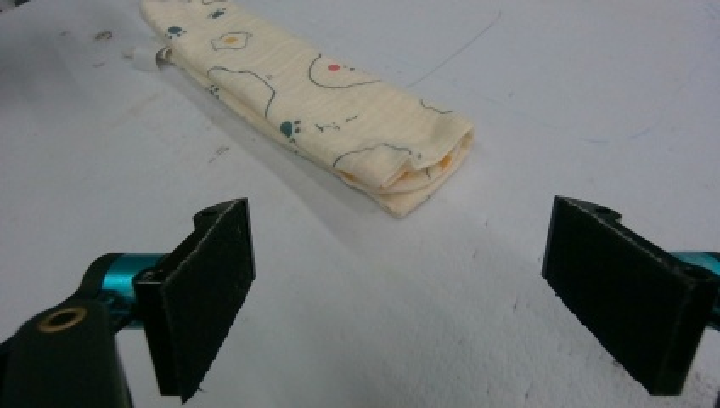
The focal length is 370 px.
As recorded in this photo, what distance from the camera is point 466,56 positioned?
10.30 inches

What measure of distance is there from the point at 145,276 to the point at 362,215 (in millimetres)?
132

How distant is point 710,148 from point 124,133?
35.4 centimetres

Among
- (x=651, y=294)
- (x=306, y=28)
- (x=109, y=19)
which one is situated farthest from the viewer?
(x=109, y=19)

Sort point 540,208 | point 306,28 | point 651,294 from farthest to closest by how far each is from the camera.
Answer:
point 306,28 > point 540,208 > point 651,294

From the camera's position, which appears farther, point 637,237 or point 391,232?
point 391,232

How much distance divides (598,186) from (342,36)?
0.714 feet

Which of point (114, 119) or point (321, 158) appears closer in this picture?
point (321, 158)

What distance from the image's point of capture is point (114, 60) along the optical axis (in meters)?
0.325

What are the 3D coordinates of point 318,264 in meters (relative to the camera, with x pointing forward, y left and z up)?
(0.177, 0.020, -0.029)

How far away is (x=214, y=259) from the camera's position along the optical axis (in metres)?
0.081

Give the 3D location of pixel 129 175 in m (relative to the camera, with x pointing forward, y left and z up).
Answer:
(0.232, 0.145, 0.017)

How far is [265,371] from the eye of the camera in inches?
5.93

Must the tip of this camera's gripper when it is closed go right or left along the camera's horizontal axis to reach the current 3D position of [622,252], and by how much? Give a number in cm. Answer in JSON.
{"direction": "right", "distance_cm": 4.5}

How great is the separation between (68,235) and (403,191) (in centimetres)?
19.1

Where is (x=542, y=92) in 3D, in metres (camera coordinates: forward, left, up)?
(0.230, -0.115, 0.069)

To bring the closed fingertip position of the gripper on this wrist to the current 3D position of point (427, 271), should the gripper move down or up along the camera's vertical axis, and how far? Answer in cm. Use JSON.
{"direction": "down", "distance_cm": 2.4}

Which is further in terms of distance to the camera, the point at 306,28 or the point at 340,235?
the point at 306,28

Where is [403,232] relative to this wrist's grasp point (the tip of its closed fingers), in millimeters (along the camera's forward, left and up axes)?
(70, -13, -7)

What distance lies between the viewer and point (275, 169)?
21.9 cm

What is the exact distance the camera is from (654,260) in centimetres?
6.8

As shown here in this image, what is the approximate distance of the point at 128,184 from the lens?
0.746 feet

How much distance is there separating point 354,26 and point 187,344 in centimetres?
29.6

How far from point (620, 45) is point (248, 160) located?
0.259 metres

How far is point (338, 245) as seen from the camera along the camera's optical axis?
0.182 m

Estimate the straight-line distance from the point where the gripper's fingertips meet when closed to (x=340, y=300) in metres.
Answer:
0.066

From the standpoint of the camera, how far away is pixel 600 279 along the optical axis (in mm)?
81
